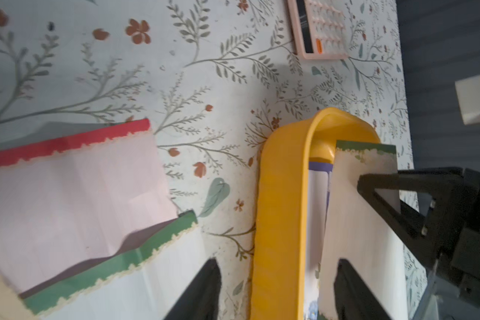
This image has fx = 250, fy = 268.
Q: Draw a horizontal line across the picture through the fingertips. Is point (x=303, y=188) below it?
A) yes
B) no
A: B
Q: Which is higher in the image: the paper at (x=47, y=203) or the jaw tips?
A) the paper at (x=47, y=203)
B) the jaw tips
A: A
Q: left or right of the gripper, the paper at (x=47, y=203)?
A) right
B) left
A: B
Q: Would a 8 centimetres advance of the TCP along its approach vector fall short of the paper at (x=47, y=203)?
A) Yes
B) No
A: B
